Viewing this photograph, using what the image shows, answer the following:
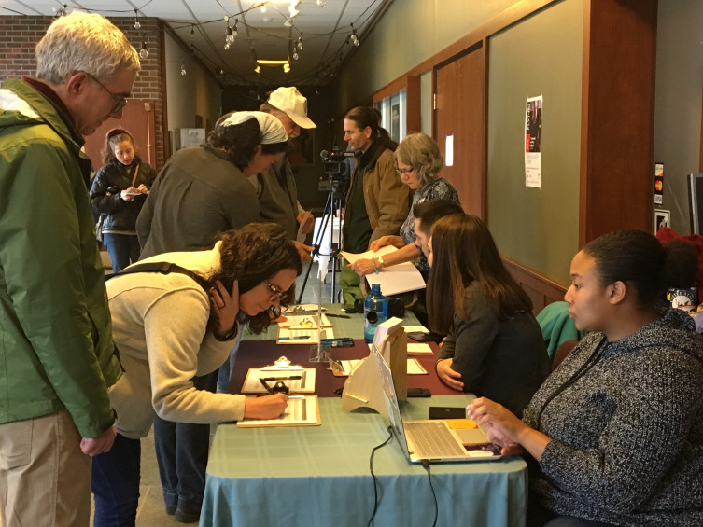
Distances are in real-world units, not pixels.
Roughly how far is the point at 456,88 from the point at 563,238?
2.19 metres

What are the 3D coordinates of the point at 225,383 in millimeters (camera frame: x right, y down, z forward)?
(-572, 546, 3373)

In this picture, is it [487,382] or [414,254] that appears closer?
[487,382]

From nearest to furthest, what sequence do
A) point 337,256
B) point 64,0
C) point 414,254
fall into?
point 414,254 < point 337,256 < point 64,0

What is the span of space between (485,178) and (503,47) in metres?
0.81

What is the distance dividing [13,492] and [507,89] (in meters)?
3.25

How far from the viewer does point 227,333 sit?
79.5 inches

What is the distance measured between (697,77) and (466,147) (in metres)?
2.05

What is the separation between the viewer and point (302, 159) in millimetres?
16766

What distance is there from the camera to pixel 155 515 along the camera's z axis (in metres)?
2.84

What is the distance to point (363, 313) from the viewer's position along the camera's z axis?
3.22m

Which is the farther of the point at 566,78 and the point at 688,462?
the point at 566,78

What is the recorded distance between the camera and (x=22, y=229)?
1.39m

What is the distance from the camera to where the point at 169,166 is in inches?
110

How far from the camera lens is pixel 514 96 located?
3.89m

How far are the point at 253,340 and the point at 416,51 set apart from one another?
4308 mm

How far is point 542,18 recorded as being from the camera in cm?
341

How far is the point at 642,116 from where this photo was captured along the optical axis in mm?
2874

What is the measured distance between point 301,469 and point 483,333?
801mm

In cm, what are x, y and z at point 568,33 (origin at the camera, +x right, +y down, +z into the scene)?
(91, -97, 311)

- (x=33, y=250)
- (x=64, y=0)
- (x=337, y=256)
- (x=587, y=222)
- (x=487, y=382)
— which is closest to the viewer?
(x=33, y=250)

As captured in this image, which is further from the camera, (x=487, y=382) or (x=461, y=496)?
(x=487, y=382)

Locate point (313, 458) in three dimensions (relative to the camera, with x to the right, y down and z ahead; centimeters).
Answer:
(-9, 44, 167)
